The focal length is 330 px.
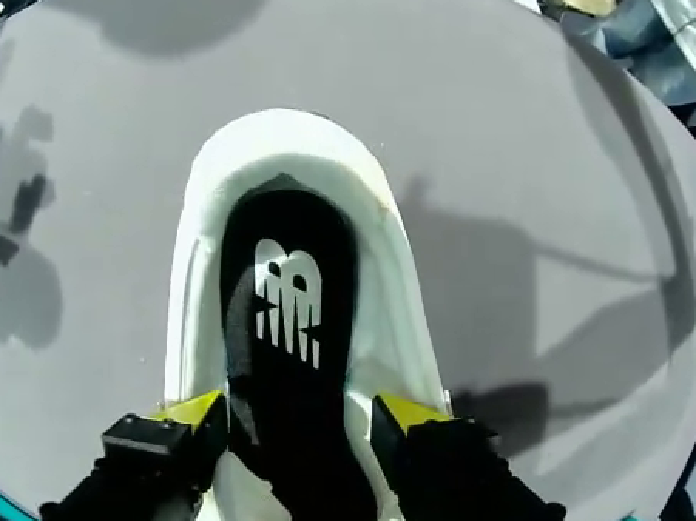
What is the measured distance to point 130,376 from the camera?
170 millimetres

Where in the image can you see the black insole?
[290, 358]

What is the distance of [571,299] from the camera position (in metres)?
0.21

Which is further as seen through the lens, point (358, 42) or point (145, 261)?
point (358, 42)

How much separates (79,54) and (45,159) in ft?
0.34

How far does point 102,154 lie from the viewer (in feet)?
0.56

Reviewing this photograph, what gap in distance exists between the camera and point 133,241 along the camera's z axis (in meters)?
0.17

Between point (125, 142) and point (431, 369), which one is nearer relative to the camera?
point (431, 369)

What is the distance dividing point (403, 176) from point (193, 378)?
6.36 inches

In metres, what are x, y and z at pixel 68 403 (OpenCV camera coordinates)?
(-0.208, 0.106, 0.161)

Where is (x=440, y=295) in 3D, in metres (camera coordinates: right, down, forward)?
(0.058, 0.021, 0.198)

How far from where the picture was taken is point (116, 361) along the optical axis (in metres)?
0.17

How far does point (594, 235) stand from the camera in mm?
219

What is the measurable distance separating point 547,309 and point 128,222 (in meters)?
0.30

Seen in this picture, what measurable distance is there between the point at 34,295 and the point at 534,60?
0.46 metres

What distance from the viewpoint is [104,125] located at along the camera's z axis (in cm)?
17.2

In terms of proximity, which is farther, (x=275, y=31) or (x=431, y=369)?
(x=275, y=31)

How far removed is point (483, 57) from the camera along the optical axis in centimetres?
21.1
